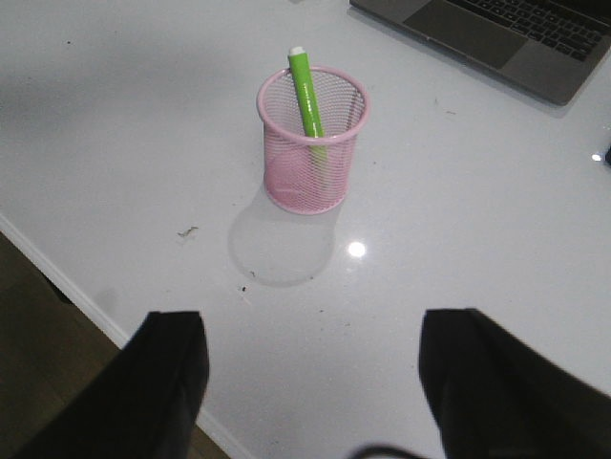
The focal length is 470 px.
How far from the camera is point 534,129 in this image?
50.8cm

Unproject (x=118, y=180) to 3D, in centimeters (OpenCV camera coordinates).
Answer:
(-17.1, -3.6, 44.0)

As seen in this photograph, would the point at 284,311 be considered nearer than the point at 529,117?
Yes

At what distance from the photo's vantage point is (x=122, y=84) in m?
0.518

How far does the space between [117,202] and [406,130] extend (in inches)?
11.66

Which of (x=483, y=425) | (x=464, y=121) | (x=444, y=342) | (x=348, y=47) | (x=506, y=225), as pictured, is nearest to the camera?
(x=483, y=425)

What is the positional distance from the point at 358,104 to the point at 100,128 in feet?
0.873

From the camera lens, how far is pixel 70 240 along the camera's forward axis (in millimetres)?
400

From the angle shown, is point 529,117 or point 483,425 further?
point 529,117

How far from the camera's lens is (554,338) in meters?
0.371

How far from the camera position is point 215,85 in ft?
1.724

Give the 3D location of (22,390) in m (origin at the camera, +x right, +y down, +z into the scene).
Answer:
(-0.631, 0.387, 1.066)

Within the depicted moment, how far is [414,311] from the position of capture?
0.379 meters

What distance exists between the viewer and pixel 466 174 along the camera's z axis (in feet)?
1.531

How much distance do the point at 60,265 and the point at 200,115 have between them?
0.671ft

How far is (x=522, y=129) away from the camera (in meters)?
0.507

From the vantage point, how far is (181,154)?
0.463 m

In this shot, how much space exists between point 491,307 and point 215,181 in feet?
0.875

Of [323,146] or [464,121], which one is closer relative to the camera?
[323,146]

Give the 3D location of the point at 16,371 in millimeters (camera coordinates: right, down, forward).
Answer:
(-658, 352, 1091)

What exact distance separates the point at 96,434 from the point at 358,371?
29.4cm

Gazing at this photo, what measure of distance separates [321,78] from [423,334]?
12.76 inches

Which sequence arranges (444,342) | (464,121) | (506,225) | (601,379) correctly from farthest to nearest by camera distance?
(464,121) → (506,225) → (601,379) → (444,342)
